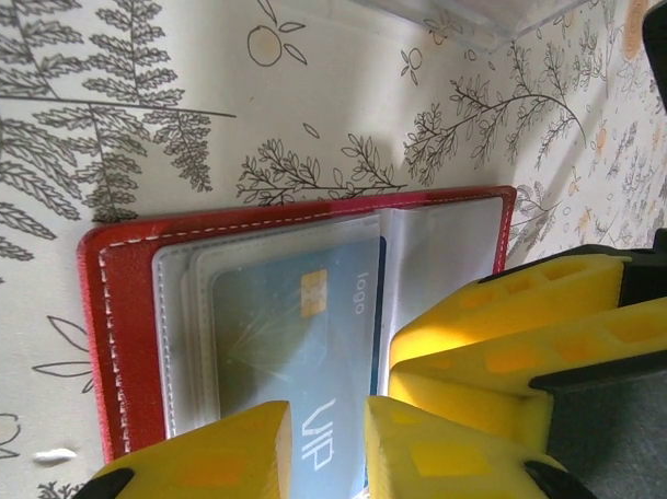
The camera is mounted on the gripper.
The arm's lateral step to align the jaws with the red cover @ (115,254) is 0.04 meters to the left.
For the fingertips to be even with the blue card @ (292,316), the arm must advance 0.02 meters.
Aiming the end effector at the blue card requires, in the camera image, a move up.
The distance from the camera to the red cover comes out to 0.08 meters.
